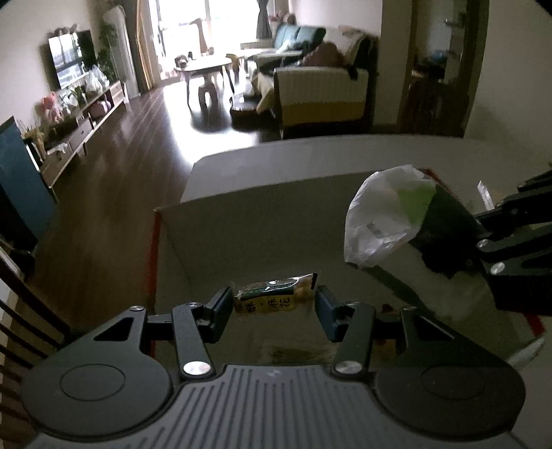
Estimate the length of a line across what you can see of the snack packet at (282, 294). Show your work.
Physical size ~ 4.7 cm
Endpoints: (234, 303), (313, 290)
Size in the image = sqrt((313 - 234)**2 + (303 - 290)**2) = 80 px
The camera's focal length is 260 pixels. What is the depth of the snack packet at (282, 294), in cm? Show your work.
Distance = focal length * physical size / size in the image = 260 * 4.7 / 80 = 15.3 cm
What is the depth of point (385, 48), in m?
1.507
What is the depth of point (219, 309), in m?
0.121
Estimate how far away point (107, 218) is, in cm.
150.2
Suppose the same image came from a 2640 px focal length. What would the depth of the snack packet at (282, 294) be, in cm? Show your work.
Distance = focal length * physical size / size in the image = 2640 * 4.7 / 80 = 155.1 cm
